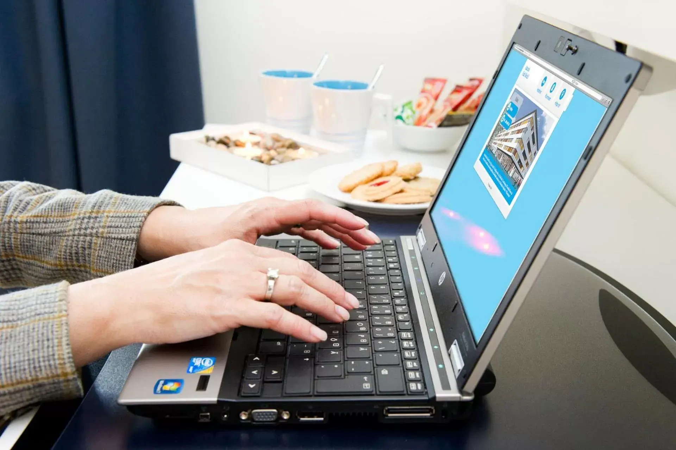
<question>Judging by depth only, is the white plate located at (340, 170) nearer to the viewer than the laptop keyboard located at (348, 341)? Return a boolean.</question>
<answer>false</answer>
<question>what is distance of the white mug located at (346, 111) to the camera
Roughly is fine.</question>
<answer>approx. 104 cm</answer>
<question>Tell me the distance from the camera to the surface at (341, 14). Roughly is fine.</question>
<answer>approx. 127 cm</answer>
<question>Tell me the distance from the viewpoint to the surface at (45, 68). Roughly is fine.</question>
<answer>approx. 118 cm</answer>
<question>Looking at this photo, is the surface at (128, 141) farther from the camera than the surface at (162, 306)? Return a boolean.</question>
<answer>true</answer>
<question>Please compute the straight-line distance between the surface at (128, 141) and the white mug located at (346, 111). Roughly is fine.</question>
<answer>approx. 46 cm</answer>
